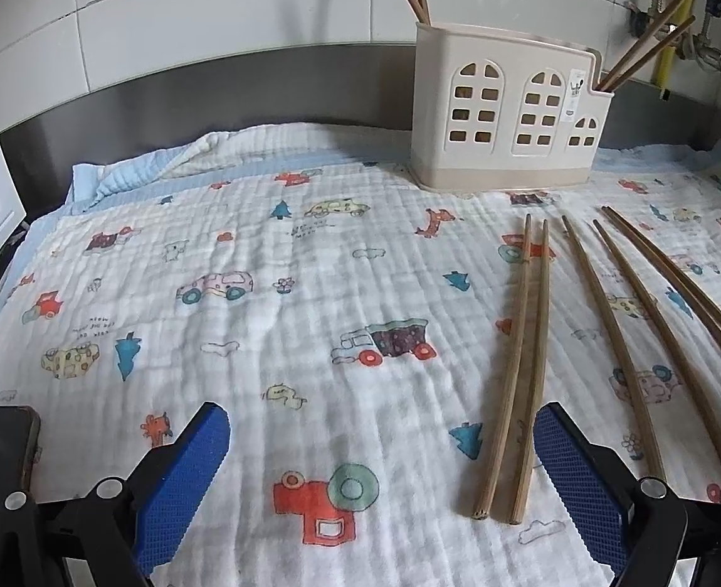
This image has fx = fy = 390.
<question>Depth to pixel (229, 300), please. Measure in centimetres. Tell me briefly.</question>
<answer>The depth of pixel (229, 300) is 22.9 cm.</answer>
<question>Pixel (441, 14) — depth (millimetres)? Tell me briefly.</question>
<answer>The camera is separated from pixel (441, 14) by 344 mm.</answer>
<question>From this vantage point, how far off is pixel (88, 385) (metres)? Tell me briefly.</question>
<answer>Seen from the camera, pixel (88, 385) lies at a depth of 0.179 m.</answer>
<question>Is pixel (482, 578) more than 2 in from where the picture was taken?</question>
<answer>yes</answer>
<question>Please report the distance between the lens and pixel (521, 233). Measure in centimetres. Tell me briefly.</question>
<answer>Pixel (521, 233) lies at roughly 28.0 cm from the camera.</answer>
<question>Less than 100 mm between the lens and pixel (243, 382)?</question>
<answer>no</answer>
